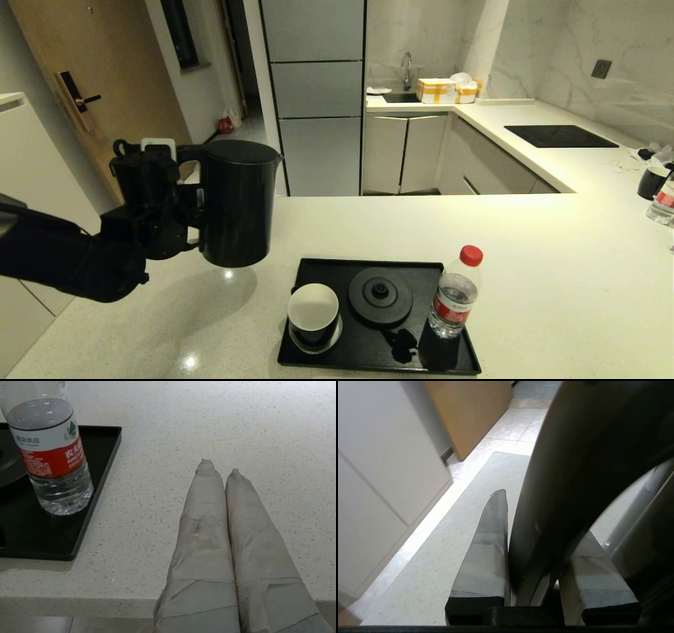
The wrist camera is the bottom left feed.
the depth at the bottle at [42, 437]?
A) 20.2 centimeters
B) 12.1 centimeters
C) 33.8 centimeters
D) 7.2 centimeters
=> C
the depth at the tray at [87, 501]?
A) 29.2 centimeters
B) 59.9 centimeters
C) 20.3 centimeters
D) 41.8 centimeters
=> D
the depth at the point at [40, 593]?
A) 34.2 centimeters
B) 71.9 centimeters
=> A
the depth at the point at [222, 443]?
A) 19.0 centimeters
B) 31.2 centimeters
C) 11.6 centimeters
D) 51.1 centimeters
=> D
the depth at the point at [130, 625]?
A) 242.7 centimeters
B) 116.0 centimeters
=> B
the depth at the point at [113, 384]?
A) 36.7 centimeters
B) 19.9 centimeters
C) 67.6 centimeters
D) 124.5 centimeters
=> C
